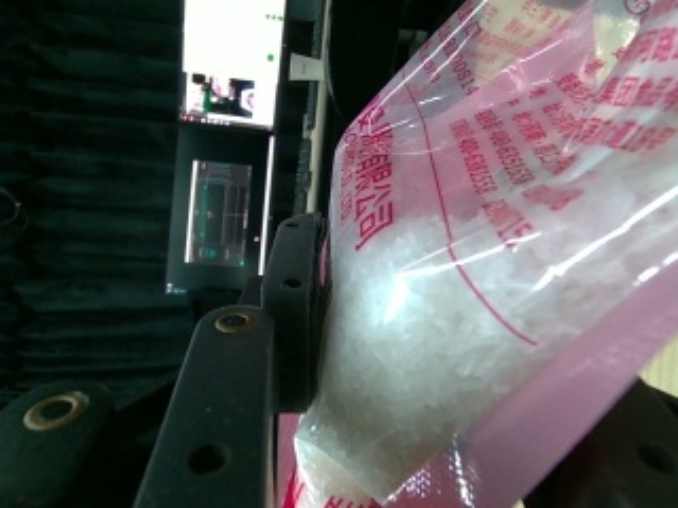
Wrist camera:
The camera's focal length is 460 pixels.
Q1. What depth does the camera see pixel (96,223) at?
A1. 216.0 cm

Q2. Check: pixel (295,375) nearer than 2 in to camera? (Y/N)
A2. N

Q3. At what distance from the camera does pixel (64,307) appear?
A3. 218.3 cm

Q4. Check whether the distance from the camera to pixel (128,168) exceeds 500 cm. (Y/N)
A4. N

